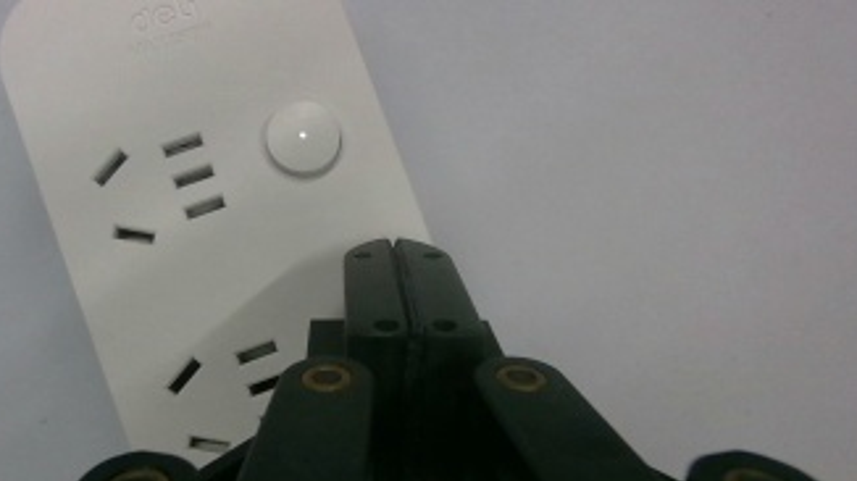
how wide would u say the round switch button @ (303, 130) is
Roughly 1.4 cm
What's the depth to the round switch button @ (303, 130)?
Roughly 11.0 cm
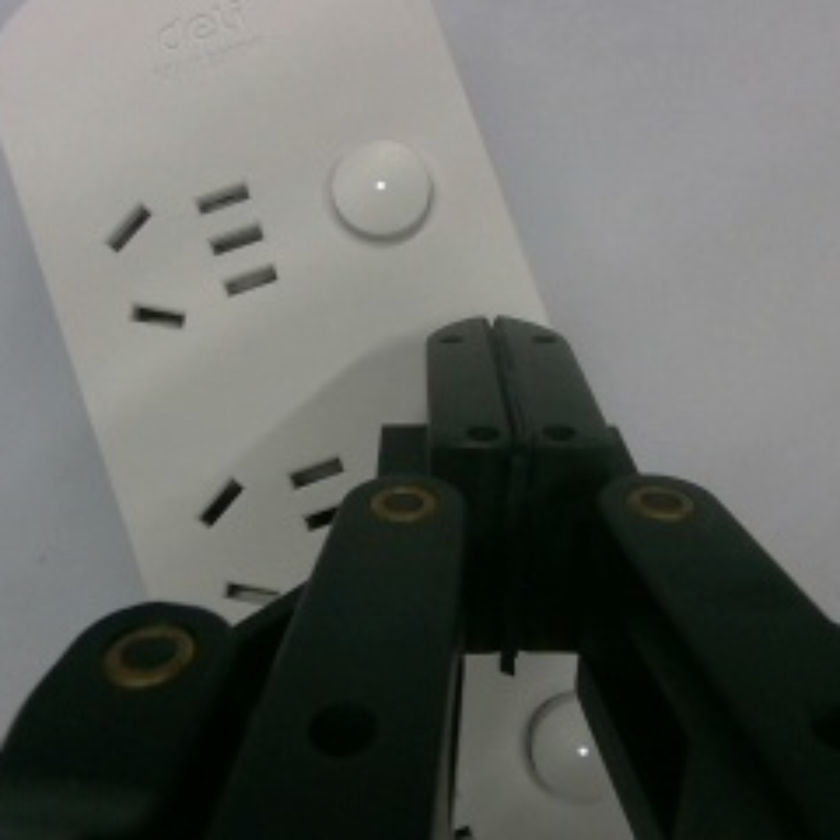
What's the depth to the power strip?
Roughly 11.3 cm
